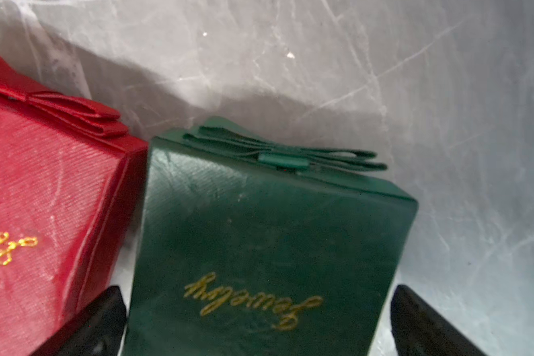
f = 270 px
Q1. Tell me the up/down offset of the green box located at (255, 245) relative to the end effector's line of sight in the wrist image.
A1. up 25 mm

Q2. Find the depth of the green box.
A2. approximately 83 mm

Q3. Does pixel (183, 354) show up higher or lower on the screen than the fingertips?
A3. lower

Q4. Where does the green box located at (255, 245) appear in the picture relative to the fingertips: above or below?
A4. above

